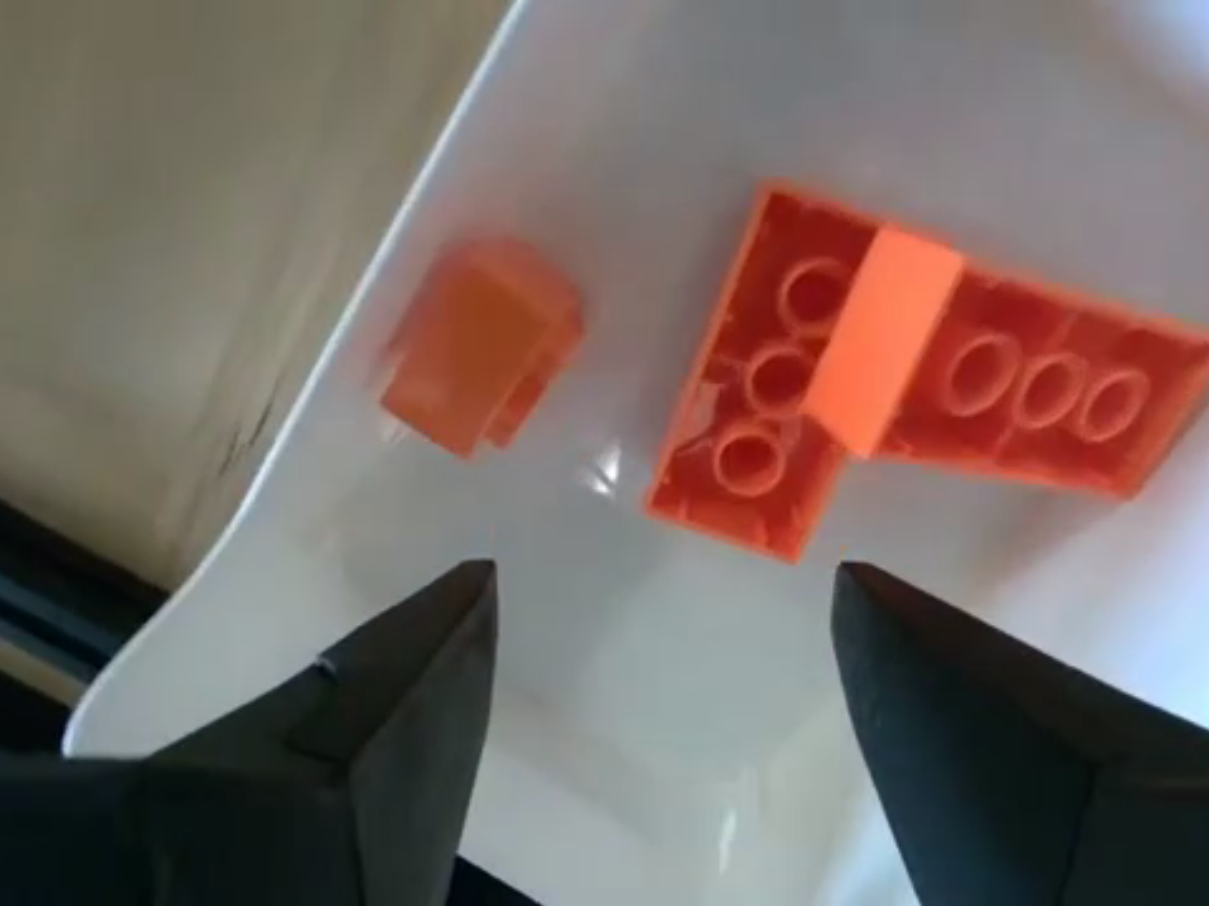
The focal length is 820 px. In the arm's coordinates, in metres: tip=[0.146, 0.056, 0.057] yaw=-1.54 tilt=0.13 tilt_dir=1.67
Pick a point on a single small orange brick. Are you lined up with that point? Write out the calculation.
Single small orange brick: pixel (478, 341)
Spot straight below the gripper: (691, 465)
Offset right in the image ≈ -0.038 m
Offset up in the image ≈ 0.025 m
Image right, in the arm's axes = (cos(yaw), sin(yaw)) = (cos(-1.54), sin(-1.54)) = (0.031, -1.000)
Image up, in the arm's axes = (-sin(yaw), cos(yaw)) = (1.000, 0.031)
Move = offset right * image right + offset up * image up = -0.038 * (0.031, -1.000) + 0.025 * (1.000, 0.031) = (0.024, 0.039) m
Goal = tip + move = (0.146, 0.056) + (0.024, 0.039) = (0.170, 0.095) m
Length of the move = sqrt(0.024^2 + 0.039^2) = 0.046 m
Lined up (within 0.02 m)? 0.046 >= 0.02, so no
